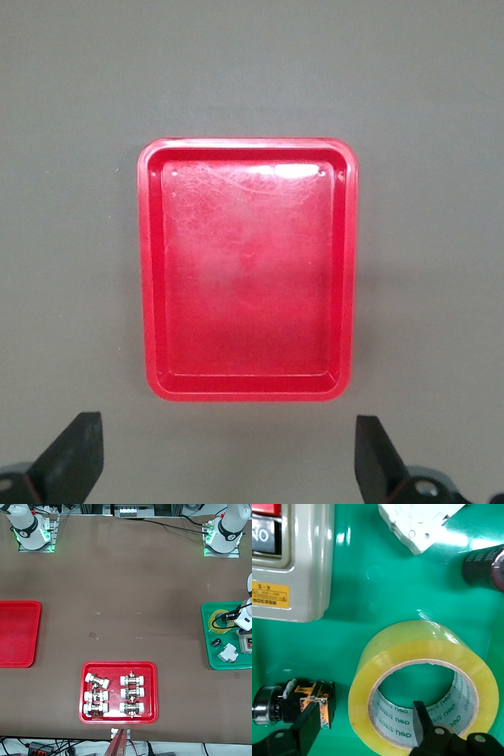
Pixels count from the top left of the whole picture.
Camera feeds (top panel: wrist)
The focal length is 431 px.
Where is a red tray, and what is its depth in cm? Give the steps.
Position in the image: (249, 266)
Edges: (247, 139), (247, 401)
Size in pixels = 401 - 139 = 262 px
Actual size ≈ 32.9 cm
Depth = focal length · actual size / size in pixels = 431 · 32.9 / 262 = 54.1 cm
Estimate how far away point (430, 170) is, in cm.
54.0
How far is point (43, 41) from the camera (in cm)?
51.7
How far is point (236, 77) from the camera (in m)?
0.523
